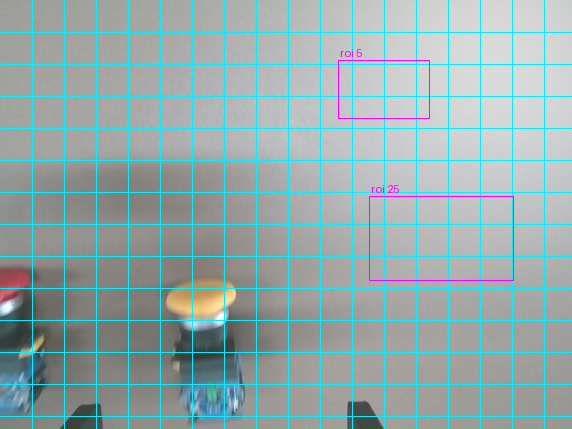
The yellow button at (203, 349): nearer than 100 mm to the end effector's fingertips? yes
